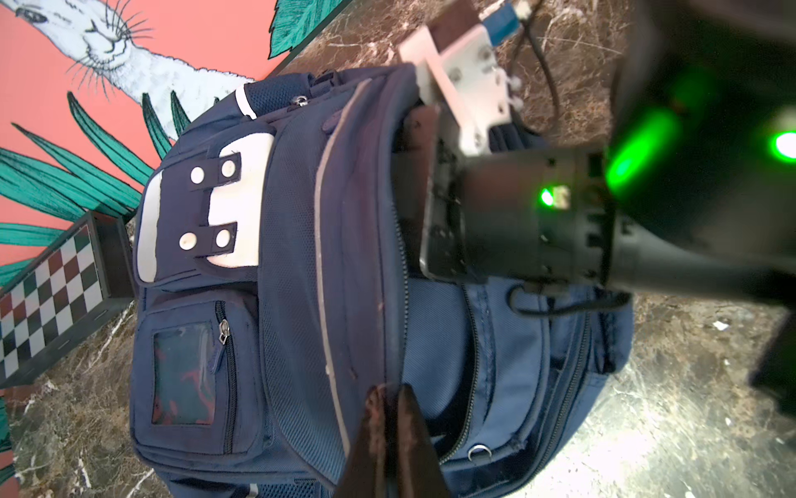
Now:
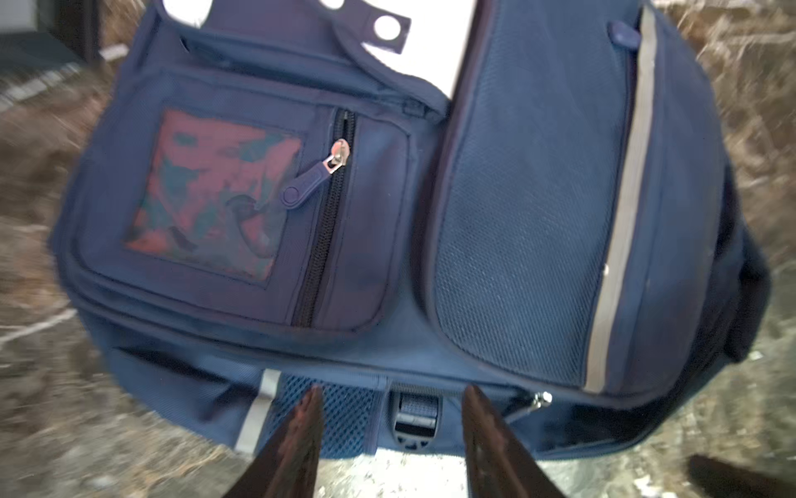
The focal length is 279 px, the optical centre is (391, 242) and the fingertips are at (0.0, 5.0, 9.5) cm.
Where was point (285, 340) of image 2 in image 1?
[226, 464]
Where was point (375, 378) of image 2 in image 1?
[284, 479]
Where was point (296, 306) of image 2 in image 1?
[224, 439]
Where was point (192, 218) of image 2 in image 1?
[175, 397]
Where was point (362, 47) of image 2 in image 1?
[210, 263]
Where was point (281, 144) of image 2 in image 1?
[202, 333]
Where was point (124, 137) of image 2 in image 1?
[137, 360]
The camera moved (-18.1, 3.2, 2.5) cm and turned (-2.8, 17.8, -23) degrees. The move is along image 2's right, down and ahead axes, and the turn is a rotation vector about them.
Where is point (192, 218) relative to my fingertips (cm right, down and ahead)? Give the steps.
In image 1: (175, 397)
Lens distortion: small
Without the rotation = (175, 397) rotated by (2.8, -17.8, 23) degrees = (-76, 286)
Shift in x = -76 - 192 = -268 px
Pixels from centre = -76 - 391 = -467 px
Depth = (focal length × move right - pixels from centre × move ahead) / shift = (279 × (-18.1) - (-467) × 2.5) / (-268) = (-5049.9 - (-1167.5)) / (-268) = -3882.4 / (-268) = 14.5 cm
Right of the camera ≈ -10.3 cm
Down from the camera ≈ -1.1 cm
Offset = (right, down, depth) - fingertips = (-10.3, -1.1, 14.5) - (0.0, 5.0, 9.5) = (-10.3, -6.1, 5.0) cm
Is that point where the fingertips would close? no
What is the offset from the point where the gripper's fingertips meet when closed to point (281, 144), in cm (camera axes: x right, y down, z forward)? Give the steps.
In image 1: (202, 333)
Lens distortion: small
Without the rotation = (202, 333) rotated by (2.8, -17.8, 23) degrees = (11, 218)
Shift in x = 11 - 281 = -270 px
Pixels from centre = 11 - 391 = -380 px
Depth = (focal length × move right - pixels from centre × move ahead) / shift = (279 × (-18.1) - (-380) × 2.5) / (-270) = (-5049.9 - (-950)) / (-270) = -4099.9 / (-270) = 15.2 cm
Right of the camera ≈ -6.0 cm
Down from the camera ≈ -5.0 cm
Offset = (right, down, depth) - fingertips = (-6.0, -5.0, 15.2) - (0.0, 5.0, 9.5) = (-6.0, -10.0, 5.7) cm
Is that point where the fingertips would close? no
